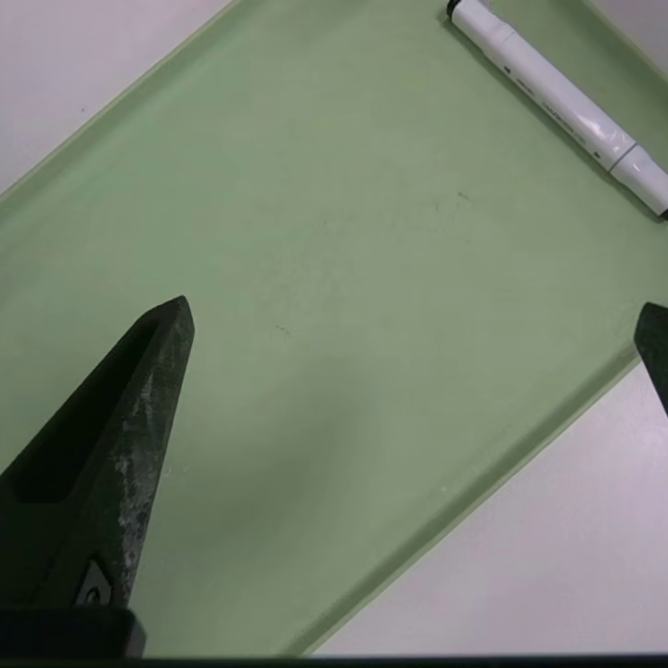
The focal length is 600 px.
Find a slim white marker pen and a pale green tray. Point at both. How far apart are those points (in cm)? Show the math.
Slim white marker pen: at (570, 106), depth ≈ 28.3 cm
Pale green tray: at (55, 279), depth ≈ 30.6 cm
Gap in the image plane ≈ 26.9 cm
Depth gap = 30.6 - 28.3 = 2.3 cm
Total distance = sqrt(gap in the image plane^2 + depth gap^2) = sqrt(26.9^2 + 2.3^2) = 27.0 cm
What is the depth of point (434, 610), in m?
0.273
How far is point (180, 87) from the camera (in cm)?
31.5
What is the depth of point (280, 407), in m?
0.289
